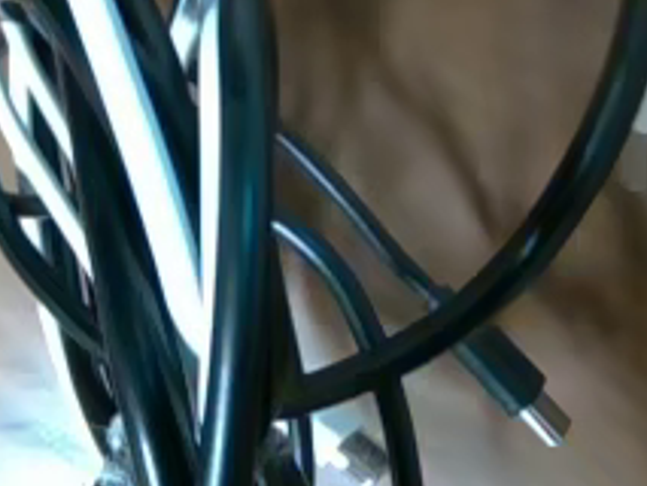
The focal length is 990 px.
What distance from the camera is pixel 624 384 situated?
6.85 inches

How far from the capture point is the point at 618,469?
0.17 metres

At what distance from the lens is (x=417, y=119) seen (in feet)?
0.60

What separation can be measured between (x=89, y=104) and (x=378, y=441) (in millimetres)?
100

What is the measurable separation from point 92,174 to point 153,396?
23mm

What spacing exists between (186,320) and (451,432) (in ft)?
0.32

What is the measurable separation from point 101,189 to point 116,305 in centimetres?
1.1

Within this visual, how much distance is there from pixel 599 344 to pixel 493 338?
19 mm

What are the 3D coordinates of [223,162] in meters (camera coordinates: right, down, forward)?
(-0.009, -0.007, 0.090)

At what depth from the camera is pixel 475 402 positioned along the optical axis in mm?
179

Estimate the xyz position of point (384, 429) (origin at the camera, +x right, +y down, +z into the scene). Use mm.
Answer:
(9, 30, 166)

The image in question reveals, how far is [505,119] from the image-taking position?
0.18 m

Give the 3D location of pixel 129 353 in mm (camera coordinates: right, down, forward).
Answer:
(-18, 10, 91)

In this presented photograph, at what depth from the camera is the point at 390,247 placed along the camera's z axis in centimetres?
17.9

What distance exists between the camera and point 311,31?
0.19 m

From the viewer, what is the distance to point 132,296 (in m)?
0.09

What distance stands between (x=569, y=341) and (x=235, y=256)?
10.1 centimetres

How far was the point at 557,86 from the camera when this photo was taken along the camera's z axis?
178 millimetres
